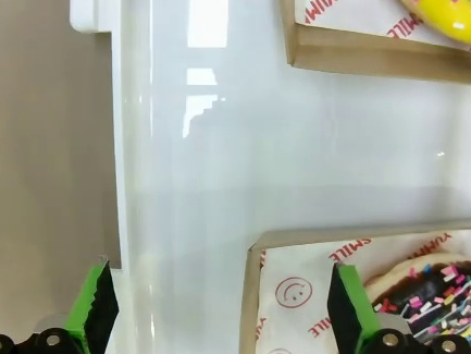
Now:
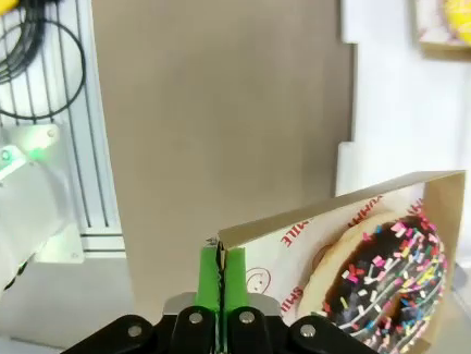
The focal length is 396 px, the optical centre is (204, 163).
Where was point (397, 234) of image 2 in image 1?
moved
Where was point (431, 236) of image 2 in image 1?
moved
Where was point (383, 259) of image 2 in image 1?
moved
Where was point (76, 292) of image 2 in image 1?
hidden
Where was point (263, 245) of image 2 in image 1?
moved
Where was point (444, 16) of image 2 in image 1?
out of view
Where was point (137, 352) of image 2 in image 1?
on the gripper
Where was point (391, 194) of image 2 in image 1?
moved
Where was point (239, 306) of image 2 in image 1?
on the gripper
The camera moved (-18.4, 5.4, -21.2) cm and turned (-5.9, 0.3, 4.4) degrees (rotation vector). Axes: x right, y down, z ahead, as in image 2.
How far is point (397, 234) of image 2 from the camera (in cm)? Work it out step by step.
Same point in image 1: it moved, so can't triangulate
Depth ≈ 16.6 cm
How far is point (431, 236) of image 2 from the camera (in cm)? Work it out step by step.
Same point in image 1: it moved, so can't triangulate
Depth ≈ 17.1 cm
